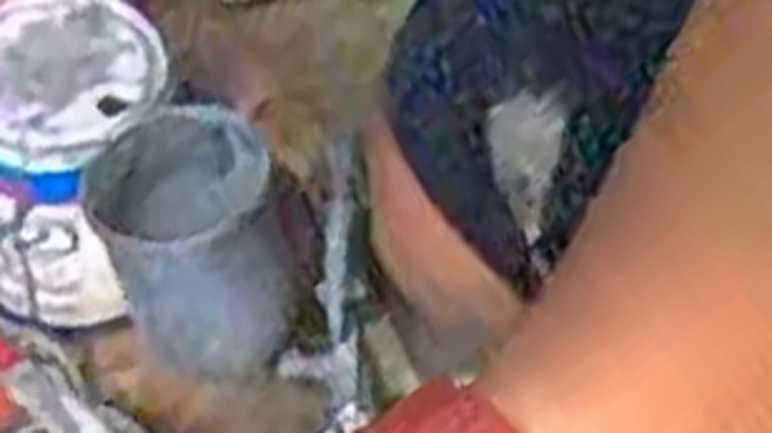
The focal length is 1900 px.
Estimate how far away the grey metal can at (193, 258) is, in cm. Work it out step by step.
Endpoints: (146, 113), (259, 374)
True size ≈ 12.5 cm
Apparent size = sqrt((259 - 146)^2 + (374 - 113)^2) = 284 px
Depth = focal length * true size / apparent size = 1900 * 12.5 / 284 = 83.6 cm
